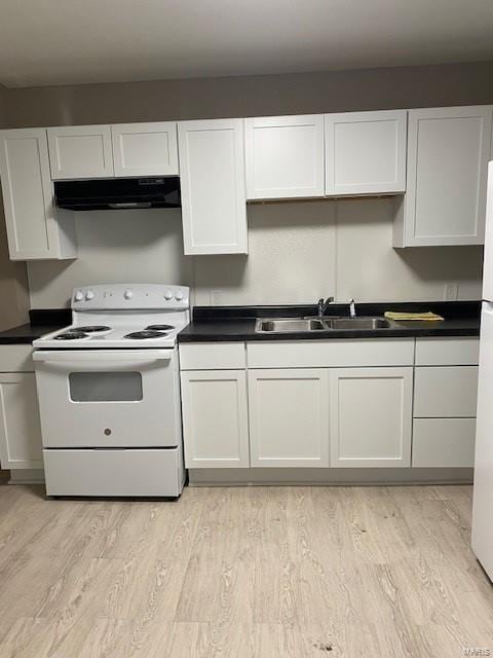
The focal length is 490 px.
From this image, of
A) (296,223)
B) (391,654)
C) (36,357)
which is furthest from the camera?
(296,223)

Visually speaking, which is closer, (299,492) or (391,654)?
(391,654)

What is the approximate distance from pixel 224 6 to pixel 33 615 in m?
2.62

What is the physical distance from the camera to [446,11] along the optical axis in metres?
2.22

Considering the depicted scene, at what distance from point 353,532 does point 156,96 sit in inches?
108

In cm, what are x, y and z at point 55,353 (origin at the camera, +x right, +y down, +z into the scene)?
(-100, 13, 256)

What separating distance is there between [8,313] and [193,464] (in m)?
1.53

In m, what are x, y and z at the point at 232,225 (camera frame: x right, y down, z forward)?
(-0.08, -0.59, 2.79)

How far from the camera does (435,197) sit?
2.71 metres

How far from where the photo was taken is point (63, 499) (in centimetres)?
274

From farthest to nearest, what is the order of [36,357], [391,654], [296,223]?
1. [296,223]
2. [36,357]
3. [391,654]

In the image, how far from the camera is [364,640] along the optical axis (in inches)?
66.9

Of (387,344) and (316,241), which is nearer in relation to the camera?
(387,344)

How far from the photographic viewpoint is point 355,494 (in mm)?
2699

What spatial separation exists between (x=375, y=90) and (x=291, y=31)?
2.58 feet

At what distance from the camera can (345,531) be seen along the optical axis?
92.4 inches

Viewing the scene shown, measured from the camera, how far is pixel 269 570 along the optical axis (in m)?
2.08

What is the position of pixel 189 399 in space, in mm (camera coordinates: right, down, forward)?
(-317, 391, 2703)

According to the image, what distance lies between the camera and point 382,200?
302cm

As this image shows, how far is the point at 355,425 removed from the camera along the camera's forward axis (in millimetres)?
2680

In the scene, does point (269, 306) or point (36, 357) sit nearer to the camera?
point (36, 357)

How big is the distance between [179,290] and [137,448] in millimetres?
990

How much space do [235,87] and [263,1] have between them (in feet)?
3.01
